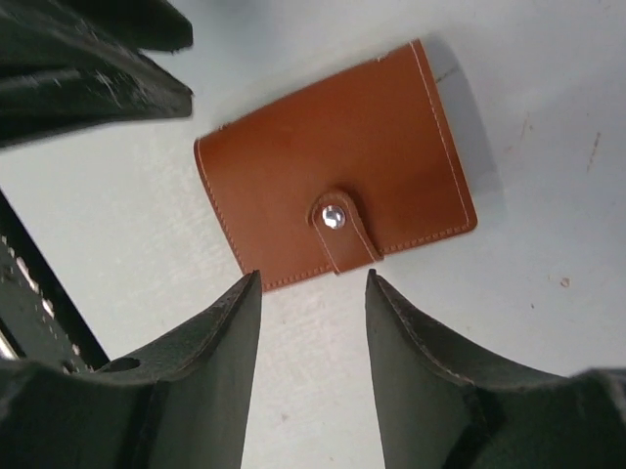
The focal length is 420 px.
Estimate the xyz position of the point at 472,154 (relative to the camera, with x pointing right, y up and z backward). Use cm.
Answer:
(6.8, 3.4, -17.9)

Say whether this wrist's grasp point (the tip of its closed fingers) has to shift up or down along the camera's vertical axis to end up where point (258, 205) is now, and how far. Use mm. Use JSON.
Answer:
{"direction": "up", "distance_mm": 29}

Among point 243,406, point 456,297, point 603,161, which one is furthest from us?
point 456,297

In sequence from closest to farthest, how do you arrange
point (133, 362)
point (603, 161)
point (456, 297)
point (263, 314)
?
point (133, 362), point (603, 161), point (456, 297), point (263, 314)

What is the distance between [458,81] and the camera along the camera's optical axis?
172 mm

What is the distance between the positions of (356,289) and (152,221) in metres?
0.11

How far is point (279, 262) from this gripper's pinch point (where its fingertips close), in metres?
0.04

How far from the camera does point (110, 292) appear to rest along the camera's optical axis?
24.2 centimetres

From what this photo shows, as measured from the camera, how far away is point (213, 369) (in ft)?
0.26

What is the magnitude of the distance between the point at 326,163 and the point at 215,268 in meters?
0.09

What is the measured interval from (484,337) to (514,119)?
10.1cm

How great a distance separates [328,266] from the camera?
0.604 ft

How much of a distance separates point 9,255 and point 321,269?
19.4cm

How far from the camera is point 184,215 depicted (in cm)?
21.8

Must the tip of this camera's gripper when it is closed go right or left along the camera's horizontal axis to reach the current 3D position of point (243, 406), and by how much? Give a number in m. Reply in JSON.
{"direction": "left", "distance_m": 0.018}

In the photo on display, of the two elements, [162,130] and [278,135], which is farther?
[162,130]

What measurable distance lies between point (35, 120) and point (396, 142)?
12.9cm

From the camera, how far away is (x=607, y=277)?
0.592 ft

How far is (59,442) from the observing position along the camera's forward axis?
3.8cm

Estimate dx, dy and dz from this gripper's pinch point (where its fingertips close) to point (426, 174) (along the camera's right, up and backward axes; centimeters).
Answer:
(4.5, 4.0, -1.5)

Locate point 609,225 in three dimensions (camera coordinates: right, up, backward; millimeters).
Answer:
(125, 4, -174)

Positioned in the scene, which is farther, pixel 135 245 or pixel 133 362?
pixel 135 245

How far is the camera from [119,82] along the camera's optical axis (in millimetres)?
142

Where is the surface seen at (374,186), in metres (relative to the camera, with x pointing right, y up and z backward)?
(0.025, 0.019, -0.170)

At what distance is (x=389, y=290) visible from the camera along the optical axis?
12.2 centimetres

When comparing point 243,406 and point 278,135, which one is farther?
point 278,135

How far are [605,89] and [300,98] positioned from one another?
11.9 centimetres
